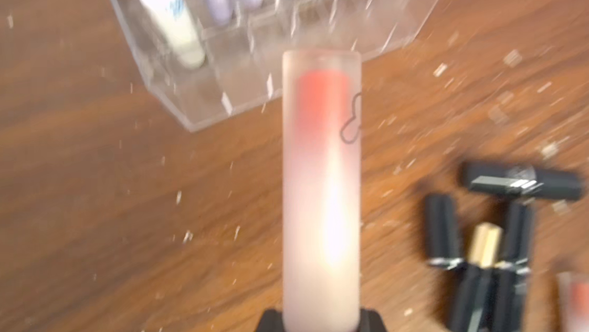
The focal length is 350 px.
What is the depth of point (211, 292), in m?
0.211
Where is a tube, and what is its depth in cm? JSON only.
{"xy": [332, 110], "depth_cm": 7.4}
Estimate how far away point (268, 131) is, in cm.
24.1
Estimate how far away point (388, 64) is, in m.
0.264
